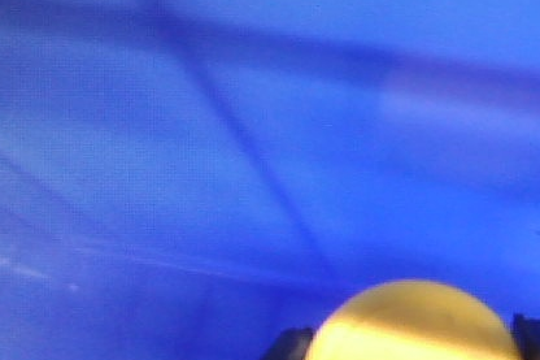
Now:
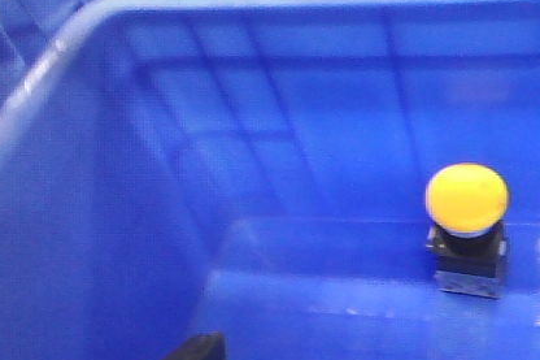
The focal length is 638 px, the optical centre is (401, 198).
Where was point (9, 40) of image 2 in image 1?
out of view
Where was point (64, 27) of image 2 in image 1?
out of view
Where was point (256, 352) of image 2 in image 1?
out of view
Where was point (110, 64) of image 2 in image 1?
out of view
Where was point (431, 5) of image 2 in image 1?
out of view
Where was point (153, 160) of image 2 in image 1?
out of view
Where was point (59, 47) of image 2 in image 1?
out of view
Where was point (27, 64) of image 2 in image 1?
out of view
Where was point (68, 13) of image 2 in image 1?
out of view
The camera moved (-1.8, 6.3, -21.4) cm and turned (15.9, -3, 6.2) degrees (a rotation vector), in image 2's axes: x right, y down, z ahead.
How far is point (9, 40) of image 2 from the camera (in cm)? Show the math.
Same point in image 1: out of view, so can't triangulate
Depth ≈ 32.2 cm
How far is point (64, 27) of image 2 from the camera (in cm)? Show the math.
Same point in image 1: out of view, so can't triangulate
Depth ≈ 28.7 cm
